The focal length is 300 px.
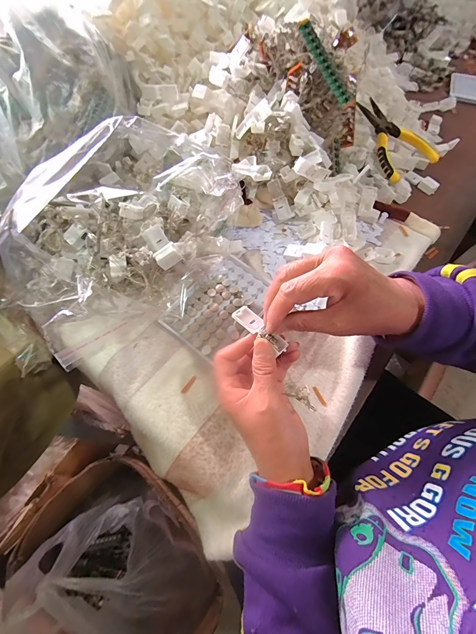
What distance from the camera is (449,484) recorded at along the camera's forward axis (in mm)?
228

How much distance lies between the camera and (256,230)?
1.391ft

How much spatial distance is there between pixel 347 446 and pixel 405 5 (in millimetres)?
913

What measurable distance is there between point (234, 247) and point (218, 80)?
232 mm

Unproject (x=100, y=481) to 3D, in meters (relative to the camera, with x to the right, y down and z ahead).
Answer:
(-0.352, 0.424, 0.761)

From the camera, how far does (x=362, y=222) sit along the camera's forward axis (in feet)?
1.432

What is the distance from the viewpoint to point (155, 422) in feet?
1.008

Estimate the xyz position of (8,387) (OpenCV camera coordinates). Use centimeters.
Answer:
(-23.9, 7.3, 30.8)

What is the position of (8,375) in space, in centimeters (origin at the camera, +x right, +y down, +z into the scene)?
(-23.3, 6.0, 30.1)

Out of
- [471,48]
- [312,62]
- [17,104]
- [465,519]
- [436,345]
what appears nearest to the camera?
[465,519]

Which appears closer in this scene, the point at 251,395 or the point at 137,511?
the point at 251,395

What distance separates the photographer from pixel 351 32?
0.431 metres

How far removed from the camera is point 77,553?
1.698 ft

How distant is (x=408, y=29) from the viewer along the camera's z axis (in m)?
0.614

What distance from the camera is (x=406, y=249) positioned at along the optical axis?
412mm

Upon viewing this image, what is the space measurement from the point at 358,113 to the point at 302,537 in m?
0.603

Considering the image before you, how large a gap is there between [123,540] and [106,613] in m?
0.214

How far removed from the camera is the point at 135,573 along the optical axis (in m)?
0.520

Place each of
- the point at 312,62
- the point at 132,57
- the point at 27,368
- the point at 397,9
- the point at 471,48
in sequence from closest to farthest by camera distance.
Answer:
the point at 27,368 → the point at 312,62 → the point at 132,57 → the point at 397,9 → the point at 471,48

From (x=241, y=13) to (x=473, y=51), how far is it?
552mm

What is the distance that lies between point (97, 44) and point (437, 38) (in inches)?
28.55

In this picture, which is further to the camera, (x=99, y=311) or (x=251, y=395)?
(x=99, y=311)

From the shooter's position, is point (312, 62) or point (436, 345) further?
point (312, 62)
